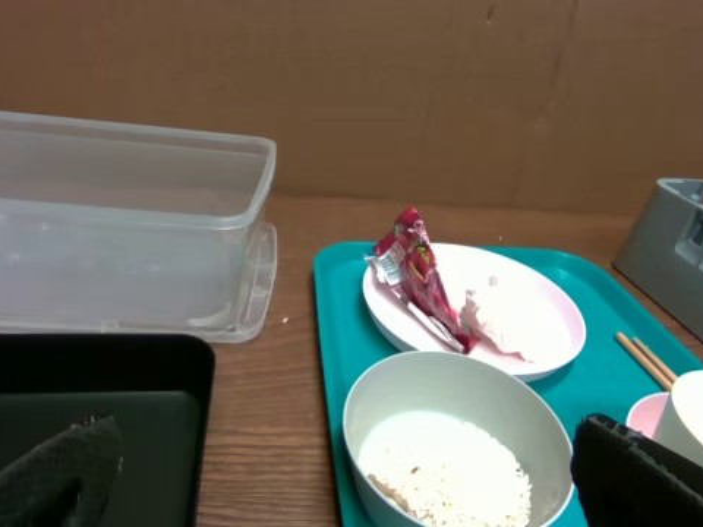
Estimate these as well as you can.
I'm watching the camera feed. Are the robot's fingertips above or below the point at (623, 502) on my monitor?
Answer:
The robot's fingertips appear above the point at (623, 502) in the photo.
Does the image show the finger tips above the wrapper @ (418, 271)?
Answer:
No.
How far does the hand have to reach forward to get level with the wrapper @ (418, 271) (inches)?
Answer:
11.1 inches from the fingertips.
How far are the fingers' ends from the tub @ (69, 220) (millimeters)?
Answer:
The tub @ (69, 220) is 271 millimeters away.
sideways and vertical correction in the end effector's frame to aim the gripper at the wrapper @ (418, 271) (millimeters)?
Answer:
Move the gripper 57 millimeters right and 106 millimeters down.
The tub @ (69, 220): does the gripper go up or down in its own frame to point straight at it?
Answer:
In the tool frame, pointing straight at the tub @ (69, 220) requires the gripper to move down.
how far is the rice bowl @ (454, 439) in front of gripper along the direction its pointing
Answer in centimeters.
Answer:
14.0 centimeters ahead.
